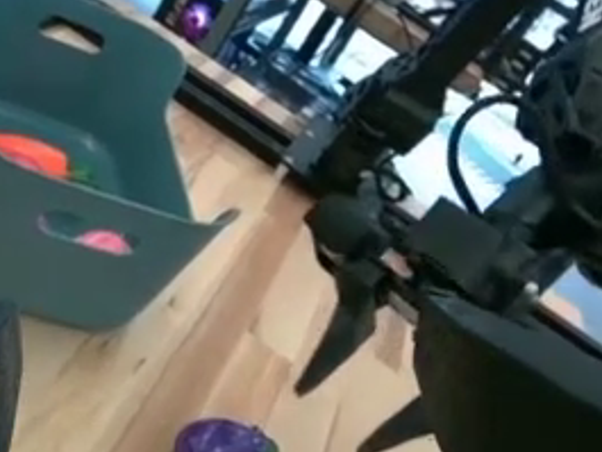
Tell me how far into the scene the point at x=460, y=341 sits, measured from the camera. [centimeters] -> 9.8 centimeters
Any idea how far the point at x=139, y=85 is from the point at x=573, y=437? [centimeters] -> 58.5 centimeters
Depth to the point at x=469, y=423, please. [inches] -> 3.8 inches
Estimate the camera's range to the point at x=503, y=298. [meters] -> 0.396 meters
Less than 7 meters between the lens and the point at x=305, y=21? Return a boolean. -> true
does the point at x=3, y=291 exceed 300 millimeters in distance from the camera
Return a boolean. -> true
